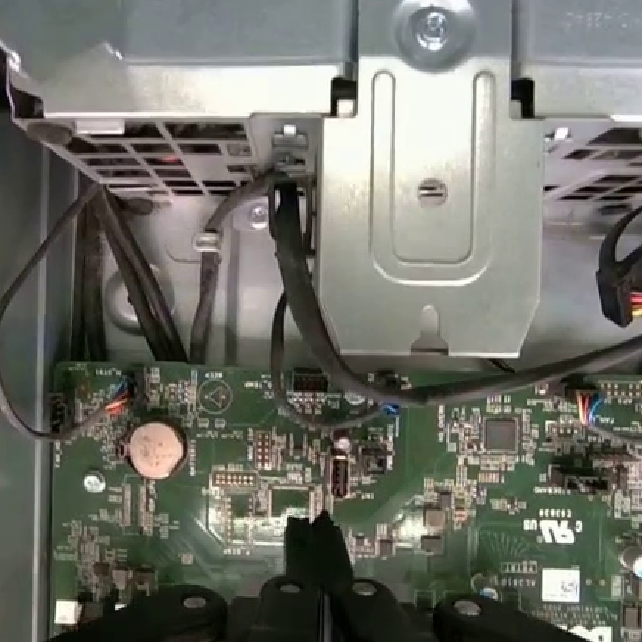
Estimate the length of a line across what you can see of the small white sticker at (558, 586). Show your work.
Real size ~ 1.3 cm
Endpoints: (542, 586), (579, 586)
Size in pixels = 579 - 542 = 37 px
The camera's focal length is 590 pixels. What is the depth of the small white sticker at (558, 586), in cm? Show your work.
Depth = focal length * real size / size in pixels = 590 * 1.3 / 37 = 20.7 cm
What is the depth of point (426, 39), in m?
0.128
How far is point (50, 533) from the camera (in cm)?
21.7
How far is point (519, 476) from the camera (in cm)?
20.8
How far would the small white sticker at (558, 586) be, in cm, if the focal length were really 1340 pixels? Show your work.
Depth = focal length * real size / size in pixels = 1340 * 1.3 / 37 = 47.1 cm
